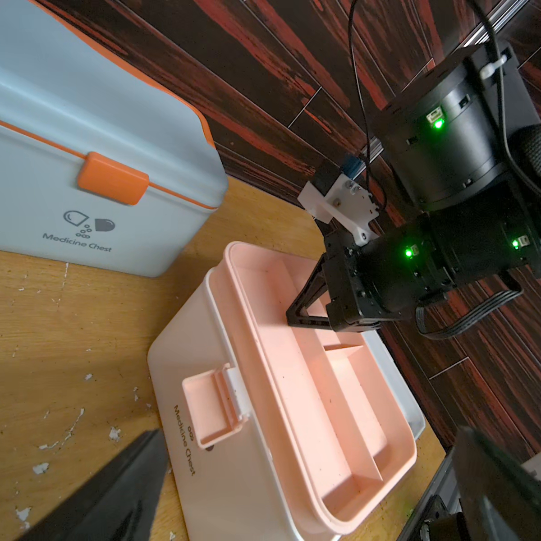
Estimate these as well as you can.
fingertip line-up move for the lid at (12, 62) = 19.4 cm to the left; 11.4 cm up
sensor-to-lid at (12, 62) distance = 20.1 cm
